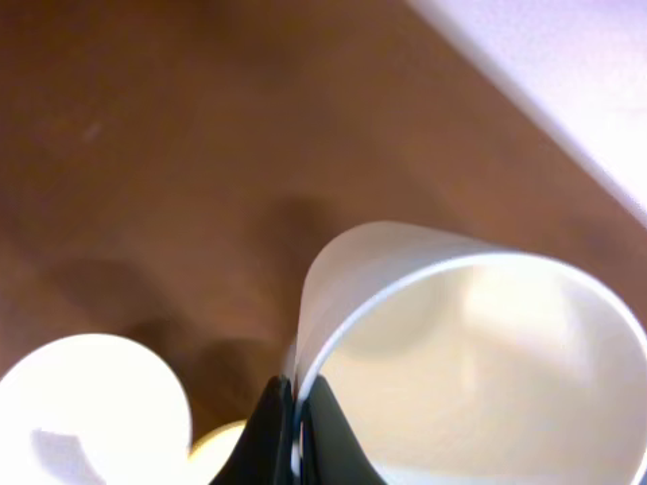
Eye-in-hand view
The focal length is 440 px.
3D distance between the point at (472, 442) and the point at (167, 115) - 0.318m
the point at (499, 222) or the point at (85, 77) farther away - the point at (499, 222)
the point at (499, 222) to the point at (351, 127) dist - 0.162m
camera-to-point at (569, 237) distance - 0.426m
